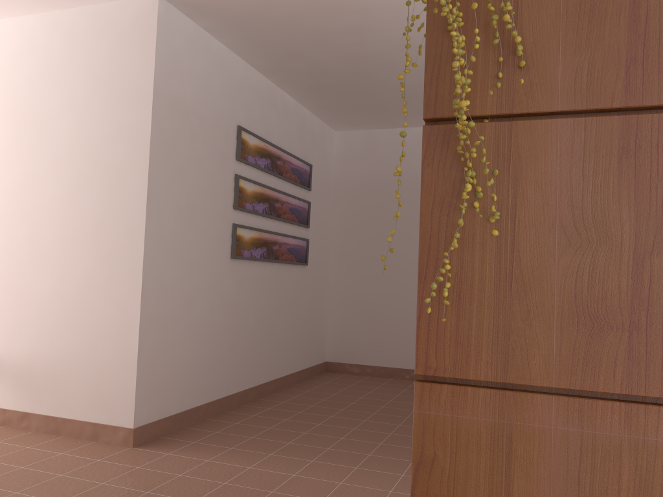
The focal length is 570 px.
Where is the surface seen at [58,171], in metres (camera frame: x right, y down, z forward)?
(-1.61, -0.45, 3.38)

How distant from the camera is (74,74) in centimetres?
339

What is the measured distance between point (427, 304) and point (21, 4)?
357cm

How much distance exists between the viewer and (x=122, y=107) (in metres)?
3.25

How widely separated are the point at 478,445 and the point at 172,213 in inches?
111

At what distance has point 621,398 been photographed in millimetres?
804

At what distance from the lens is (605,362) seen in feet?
2.61

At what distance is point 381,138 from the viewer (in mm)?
5863

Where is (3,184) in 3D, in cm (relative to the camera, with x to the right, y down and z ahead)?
(-201, -40, 352)

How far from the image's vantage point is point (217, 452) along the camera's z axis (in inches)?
120

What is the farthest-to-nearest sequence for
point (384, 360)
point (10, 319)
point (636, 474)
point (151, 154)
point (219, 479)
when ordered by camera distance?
1. point (384, 360)
2. point (10, 319)
3. point (151, 154)
4. point (219, 479)
5. point (636, 474)

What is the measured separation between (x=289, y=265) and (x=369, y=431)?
180cm

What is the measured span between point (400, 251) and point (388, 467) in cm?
303

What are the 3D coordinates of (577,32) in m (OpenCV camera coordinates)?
(0.36, -0.32, 0.84)

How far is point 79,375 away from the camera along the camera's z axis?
127 inches

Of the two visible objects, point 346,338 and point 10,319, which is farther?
point 346,338

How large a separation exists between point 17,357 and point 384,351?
11.0ft

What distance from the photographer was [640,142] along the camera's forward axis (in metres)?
0.80

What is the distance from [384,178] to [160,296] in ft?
10.2

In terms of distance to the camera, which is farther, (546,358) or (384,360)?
(384,360)

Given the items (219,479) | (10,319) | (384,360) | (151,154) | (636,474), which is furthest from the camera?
(384,360)

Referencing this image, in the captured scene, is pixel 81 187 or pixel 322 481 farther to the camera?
pixel 81 187

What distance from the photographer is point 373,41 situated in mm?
3722
